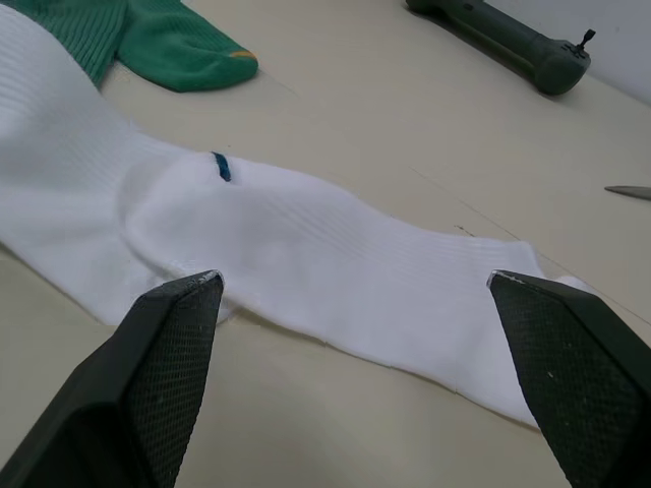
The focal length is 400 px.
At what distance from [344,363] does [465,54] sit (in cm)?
40.1

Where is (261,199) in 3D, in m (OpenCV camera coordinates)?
(-0.027, -0.018, 0.172)

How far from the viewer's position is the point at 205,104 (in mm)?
227

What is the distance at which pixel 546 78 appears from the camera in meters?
0.388

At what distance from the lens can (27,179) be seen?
0.154 meters

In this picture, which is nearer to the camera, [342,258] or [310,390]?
[310,390]

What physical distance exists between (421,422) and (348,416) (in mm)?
27

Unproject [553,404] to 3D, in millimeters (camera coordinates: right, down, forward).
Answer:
(43, 31, 75)

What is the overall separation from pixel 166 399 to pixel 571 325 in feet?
0.234

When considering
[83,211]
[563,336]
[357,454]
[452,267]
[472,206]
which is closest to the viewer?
[563,336]

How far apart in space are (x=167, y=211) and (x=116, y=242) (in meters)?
0.023

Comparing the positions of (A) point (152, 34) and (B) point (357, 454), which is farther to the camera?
(A) point (152, 34)

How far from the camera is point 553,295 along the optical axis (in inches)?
3.02

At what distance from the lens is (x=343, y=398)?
137 mm

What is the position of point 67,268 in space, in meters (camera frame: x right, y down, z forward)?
(-0.089, 0.009, 0.137)

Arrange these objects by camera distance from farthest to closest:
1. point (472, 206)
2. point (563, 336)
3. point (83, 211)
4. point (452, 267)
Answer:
point (472, 206)
point (452, 267)
point (83, 211)
point (563, 336)

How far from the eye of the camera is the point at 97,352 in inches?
2.52

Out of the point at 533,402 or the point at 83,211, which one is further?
the point at 83,211

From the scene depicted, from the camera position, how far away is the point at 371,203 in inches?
8.31

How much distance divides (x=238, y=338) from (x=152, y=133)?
118 mm

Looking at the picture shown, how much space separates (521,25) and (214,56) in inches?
13.03

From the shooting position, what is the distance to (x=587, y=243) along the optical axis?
251 mm

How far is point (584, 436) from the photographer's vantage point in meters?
0.067
